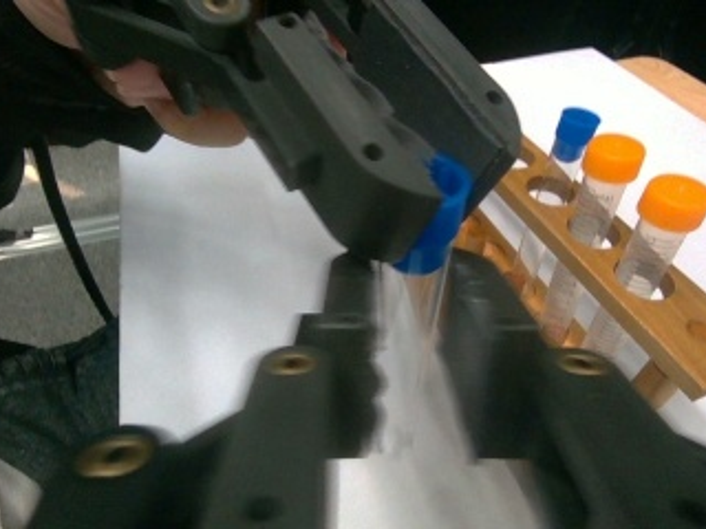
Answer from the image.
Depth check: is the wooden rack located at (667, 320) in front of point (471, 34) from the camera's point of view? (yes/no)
Yes.
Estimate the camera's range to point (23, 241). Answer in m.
1.262 meters.
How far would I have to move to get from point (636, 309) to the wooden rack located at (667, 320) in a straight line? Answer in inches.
0.4 inches.
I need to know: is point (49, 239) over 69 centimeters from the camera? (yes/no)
Yes.
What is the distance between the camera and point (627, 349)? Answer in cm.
26.5 centimeters.
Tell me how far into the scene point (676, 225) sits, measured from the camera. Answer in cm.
16.2 centimeters.
